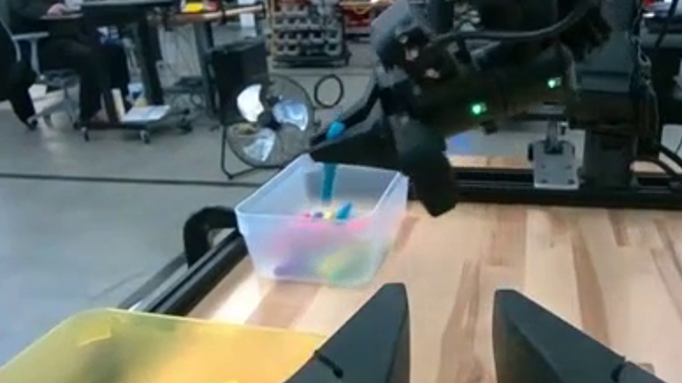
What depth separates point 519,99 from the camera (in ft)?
1.358

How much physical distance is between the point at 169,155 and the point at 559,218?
348.9 cm

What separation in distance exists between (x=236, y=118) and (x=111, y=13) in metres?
1.129

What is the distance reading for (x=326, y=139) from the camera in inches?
18.47

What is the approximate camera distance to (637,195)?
59.1 centimetres

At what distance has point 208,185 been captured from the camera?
3.286 m

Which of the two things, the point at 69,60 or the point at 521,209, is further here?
the point at 69,60

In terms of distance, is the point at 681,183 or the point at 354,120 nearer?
the point at 354,120

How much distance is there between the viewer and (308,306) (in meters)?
0.475

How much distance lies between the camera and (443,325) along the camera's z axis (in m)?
0.430

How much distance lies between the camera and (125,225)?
2.844 m

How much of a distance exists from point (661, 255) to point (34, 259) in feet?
8.671

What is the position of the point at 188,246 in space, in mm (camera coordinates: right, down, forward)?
(-153, 57, 600)

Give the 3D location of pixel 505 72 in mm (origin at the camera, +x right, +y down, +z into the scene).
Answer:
(120, -86, 407)

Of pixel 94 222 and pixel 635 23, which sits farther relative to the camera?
pixel 94 222

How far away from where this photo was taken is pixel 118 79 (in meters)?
4.259

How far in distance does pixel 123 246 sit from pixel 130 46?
2158 millimetres

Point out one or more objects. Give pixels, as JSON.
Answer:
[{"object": "clear bin", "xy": [320, 225]}]
